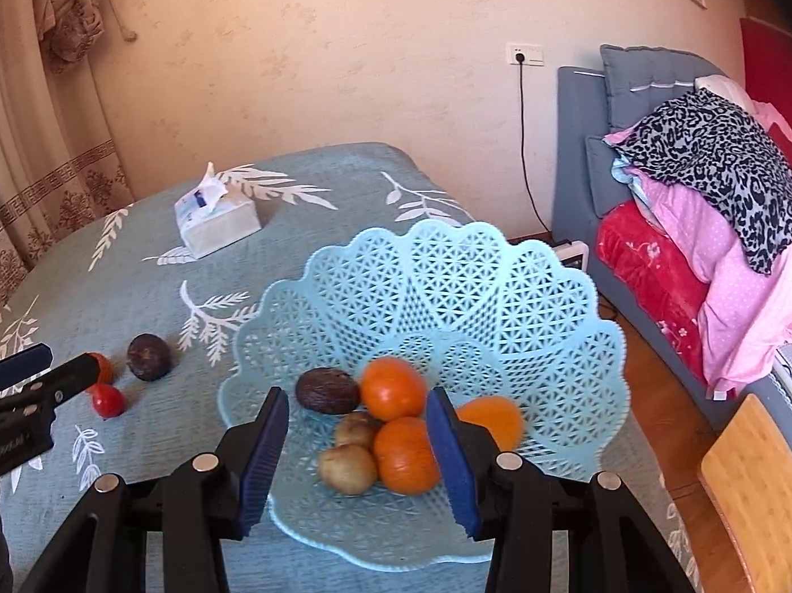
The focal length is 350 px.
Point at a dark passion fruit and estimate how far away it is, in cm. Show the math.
Location: (327, 391)
Endpoints: (294, 391), (359, 391)
Apparent span = 359 − 294 = 65 px
Actual span ≈ 3.6 cm
Distance from the camera = focal length × actual span ÷ apparent span = 350 × 3.6 ÷ 65 = 19.4 cm
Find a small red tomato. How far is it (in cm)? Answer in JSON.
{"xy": [108, 401], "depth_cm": 21.8}
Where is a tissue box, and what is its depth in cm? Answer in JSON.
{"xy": [217, 216], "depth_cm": 36.9}
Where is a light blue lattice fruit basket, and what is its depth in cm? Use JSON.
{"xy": [500, 301], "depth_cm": 22.0}
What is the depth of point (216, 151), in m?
1.03
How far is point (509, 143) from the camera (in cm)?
117.3
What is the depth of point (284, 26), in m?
0.81
